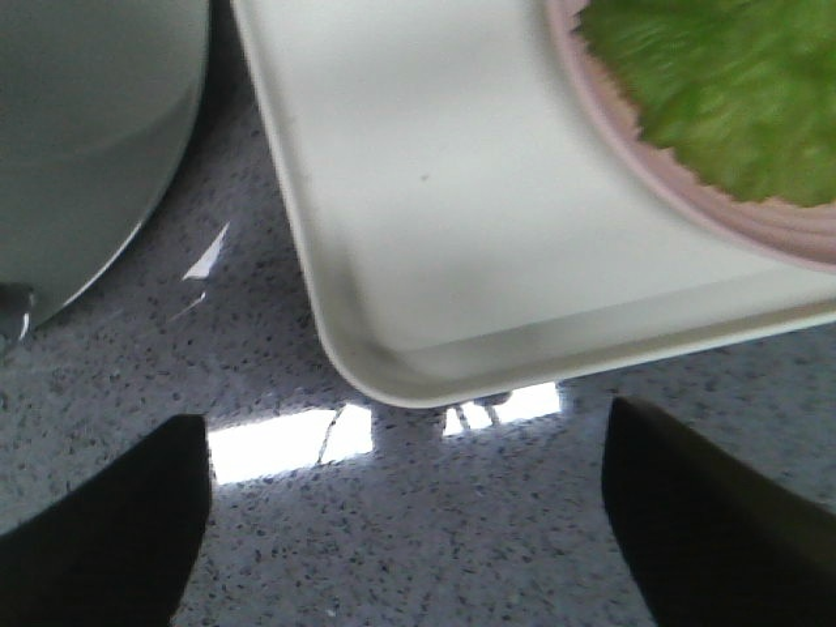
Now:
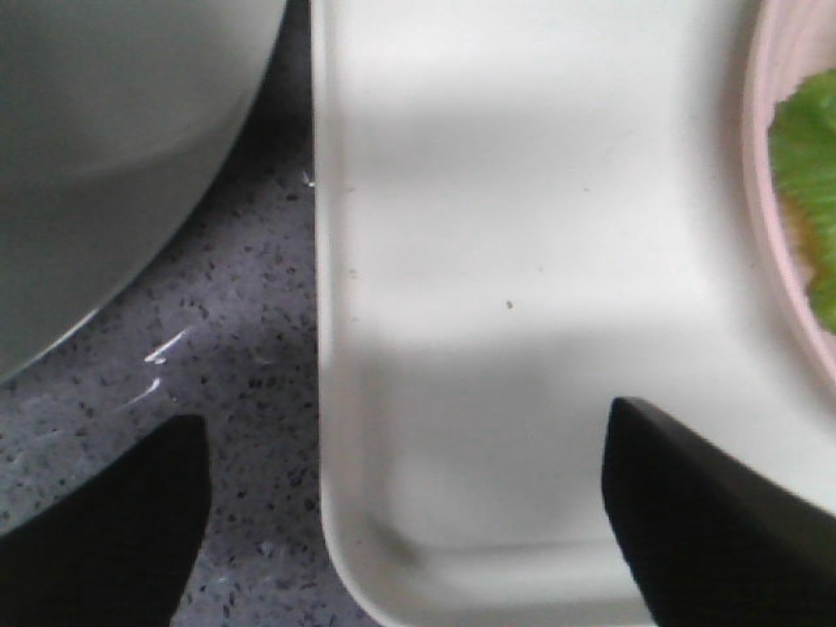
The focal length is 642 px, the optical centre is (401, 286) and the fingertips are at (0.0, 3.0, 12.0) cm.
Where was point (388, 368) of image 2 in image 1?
[349, 238]
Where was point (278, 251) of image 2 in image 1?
[254, 172]
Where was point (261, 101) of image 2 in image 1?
[212, 70]
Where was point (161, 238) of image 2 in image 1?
[166, 174]
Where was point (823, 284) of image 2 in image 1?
[649, 114]
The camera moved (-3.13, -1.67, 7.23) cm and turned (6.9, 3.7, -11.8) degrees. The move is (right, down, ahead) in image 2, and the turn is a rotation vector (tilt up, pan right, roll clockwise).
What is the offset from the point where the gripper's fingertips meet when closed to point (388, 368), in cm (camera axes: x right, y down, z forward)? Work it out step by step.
In image 1: (349, 238)
Lens distortion: small
Corrected for the turn = (349, 238) rotated by (-6.9, -3.7, 11.8) degrees = (310, 301)
Parallax in x = 310 - 388 = -78 px
Pixels from centre = 310 - 401 = -91 px
Depth = (focal length * move right - pixels from centre * move ahead) / parallax = (642 * (-3.13) - (-91) * 7.23) / (-78) = (-2009.46 - (-657.93)) / (-78) = -1351.53 / (-78) = 17.3 cm
Right of the camera = (x - centre x) * depth / focal length = (388 - 401) * 17.3 / 642 = -0.4 cm
Down from the camera = (y - centre y) * depth / focal length = (368 - 286) * 17.3 / 642 = 2.2 cm
Offset = (right, down, depth) - fingertips = (-0.4, 2.2, 17.3) - (0.0, 3.0, 12.0) = (-0.4, -0.8, 5.3) cm
Between the fingers? no
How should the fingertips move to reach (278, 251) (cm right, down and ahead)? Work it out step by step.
In image 1: (254, 172)
Lens distortion: small
Corrected for the turn = (254, 172) rotated by (-6.9, -3.7, 11.8) degrees = (231, 217)
Parallax in x = 231 - 278 = -47 px
Pixels from centre = 231 - 401 = -170 px
Depth = (focal length * move right - pixels from centre * move ahead) / parallax = (642 * (-3.13) - (-170) * 7.23) / (-47) = (-2009.46 - (-1229.1)) / (-47) = -780.36 / (-47) = 16.6 cm
Right of the camera = (x - centre x) * depth / focal length = (278 - 401) * 16.6 / 642 = -3.2 cm
Down from the camera = (y - centre y) * depth / focal length = (251 - 286) * 16.6 / 642 = -0.9 cm
Offset = (right, down, depth) - fingertips = (-3.2, -0.9, 16.6) - (0.0, 3.0, 12.0) = (-3.2, -3.9, 4.6) cm
Between the fingers? no
